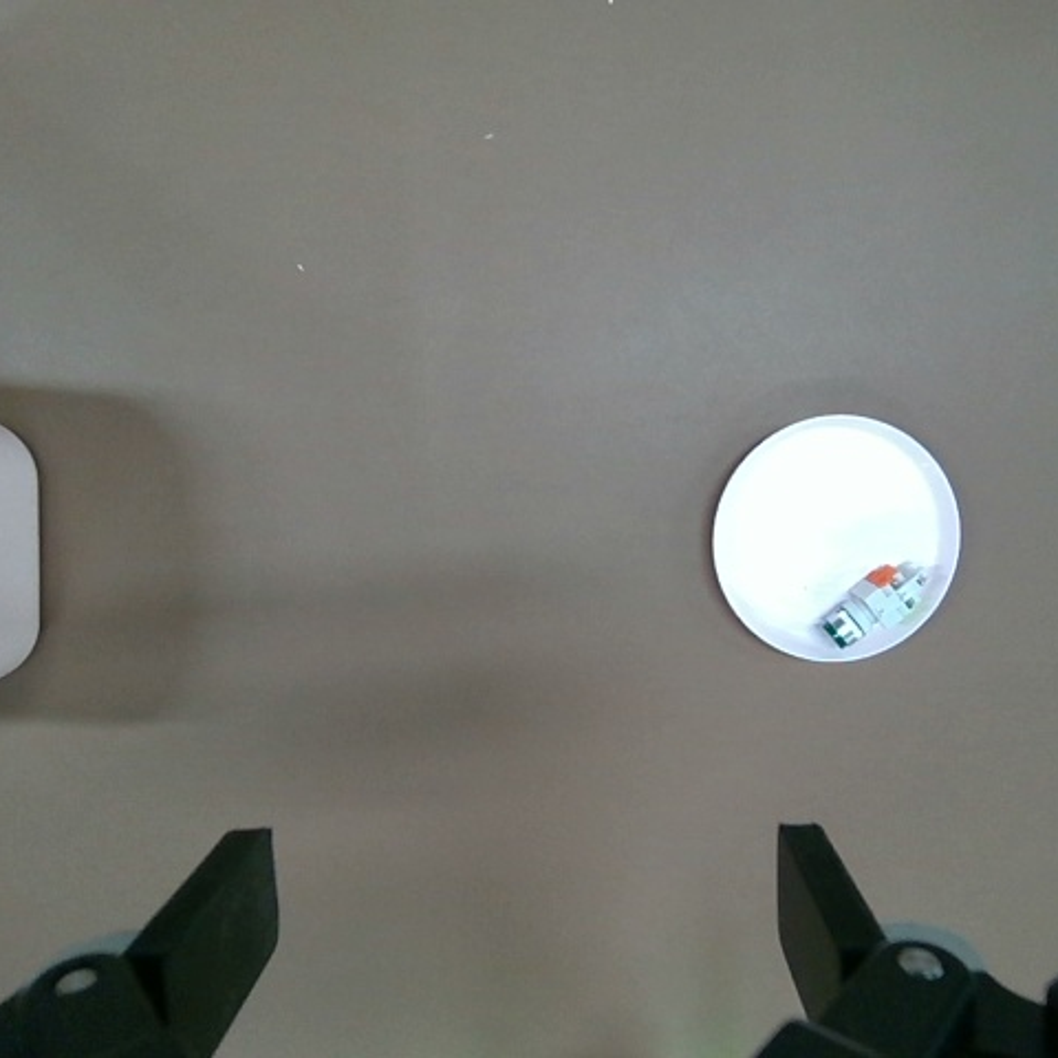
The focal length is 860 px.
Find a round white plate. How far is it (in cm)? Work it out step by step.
Location: (838, 497)
Edges: (748, 627), (924, 451)
Apparent size = sqrt((924 - 748)^2 + (627 - 451)^2) = 249 px
True size: about 18.5 cm
Depth = focal length * true size / apparent size = 860 * 18.5 / 249 = 63.9 cm
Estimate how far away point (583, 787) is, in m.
0.671
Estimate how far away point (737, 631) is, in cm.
65.8
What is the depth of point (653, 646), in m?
0.659
